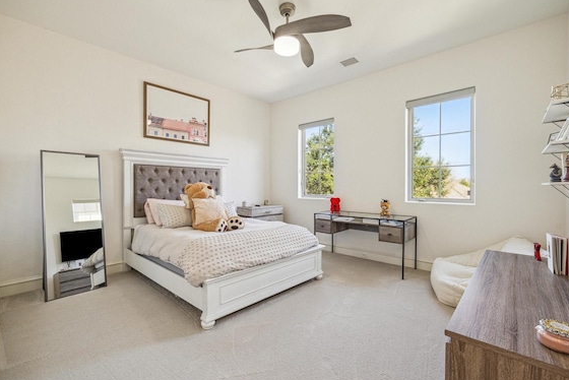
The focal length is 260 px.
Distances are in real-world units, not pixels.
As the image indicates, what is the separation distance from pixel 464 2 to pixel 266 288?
127 inches

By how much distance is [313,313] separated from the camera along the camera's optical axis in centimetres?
227

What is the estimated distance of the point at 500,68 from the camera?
2.85m

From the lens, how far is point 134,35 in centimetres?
298

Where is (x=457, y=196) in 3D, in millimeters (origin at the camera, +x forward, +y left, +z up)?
(3220, -2185, -86)

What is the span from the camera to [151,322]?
2138 millimetres

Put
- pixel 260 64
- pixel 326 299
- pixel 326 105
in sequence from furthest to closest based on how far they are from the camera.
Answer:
1. pixel 326 105
2. pixel 260 64
3. pixel 326 299

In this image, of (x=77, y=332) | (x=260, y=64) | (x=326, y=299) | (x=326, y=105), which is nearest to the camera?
(x=77, y=332)

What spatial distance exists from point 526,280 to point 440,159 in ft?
7.26

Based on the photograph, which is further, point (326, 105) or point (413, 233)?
point (326, 105)

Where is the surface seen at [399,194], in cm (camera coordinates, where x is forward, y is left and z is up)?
(360, -162, -7)

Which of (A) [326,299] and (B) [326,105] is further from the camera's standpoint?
(B) [326,105]

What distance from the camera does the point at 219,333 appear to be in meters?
1.97

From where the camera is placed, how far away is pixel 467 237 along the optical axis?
10.0ft

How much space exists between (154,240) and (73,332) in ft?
3.26

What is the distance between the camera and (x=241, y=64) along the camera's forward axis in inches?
142

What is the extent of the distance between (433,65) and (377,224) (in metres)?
2.15

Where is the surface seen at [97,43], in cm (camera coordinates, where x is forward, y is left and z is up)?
(317, 223, 174)

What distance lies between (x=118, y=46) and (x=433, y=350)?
4410mm

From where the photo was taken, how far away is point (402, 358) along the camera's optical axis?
166cm

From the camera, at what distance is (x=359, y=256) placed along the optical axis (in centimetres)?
400

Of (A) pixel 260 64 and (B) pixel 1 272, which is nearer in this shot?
(B) pixel 1 272

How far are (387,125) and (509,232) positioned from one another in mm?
1937
